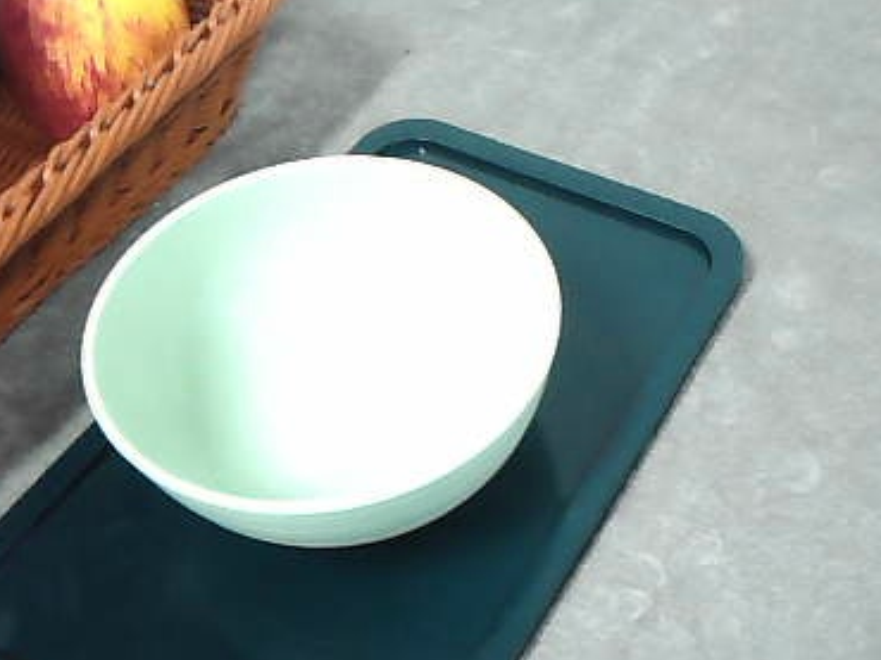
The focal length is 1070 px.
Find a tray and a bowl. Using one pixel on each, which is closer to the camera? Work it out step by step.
Tray: pixel (160, 642), depth ≈ 31.7 cm
Bowl: pixel (320, 349), depth ≈ 35.8 cm
Compare the depths: 31.7 < 35.8
Closer to the camera: tray
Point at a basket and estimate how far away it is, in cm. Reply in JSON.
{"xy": [34, 208], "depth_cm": 34.2}
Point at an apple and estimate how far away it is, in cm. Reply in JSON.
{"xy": [86, 10], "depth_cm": 37.6}
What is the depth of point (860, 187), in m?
0.421
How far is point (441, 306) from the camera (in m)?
0.349
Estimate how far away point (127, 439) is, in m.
0.286
